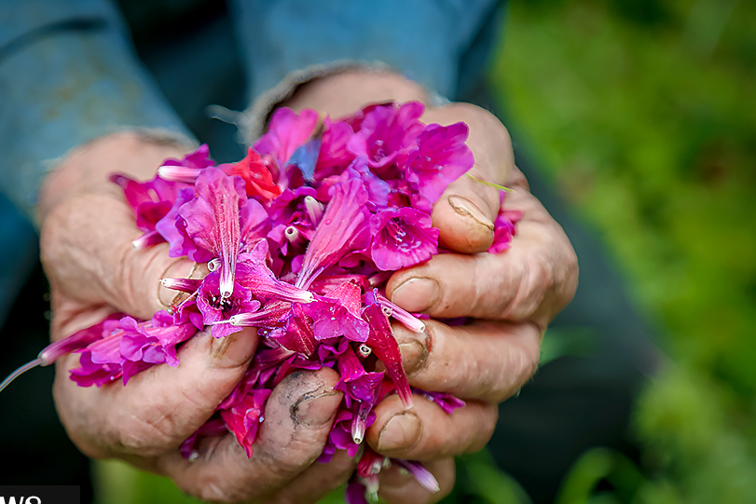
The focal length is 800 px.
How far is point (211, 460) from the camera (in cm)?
24.7
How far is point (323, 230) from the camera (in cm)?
20.9
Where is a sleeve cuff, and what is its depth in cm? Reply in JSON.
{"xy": [59, 107], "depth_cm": 31.5}
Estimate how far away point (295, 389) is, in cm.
21.7
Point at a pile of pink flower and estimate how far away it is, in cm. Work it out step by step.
Position in the image: (295, 266)
Endpoints: (86, 386), (462, 125)
Apparent size = √((462 - 86)² + (386 - 125)²) = 458 px
Real size ≈ 12.5 cm
Depth = focal length · real size / apparent size = 800 · 12.5 / 458 = 21.8 cm
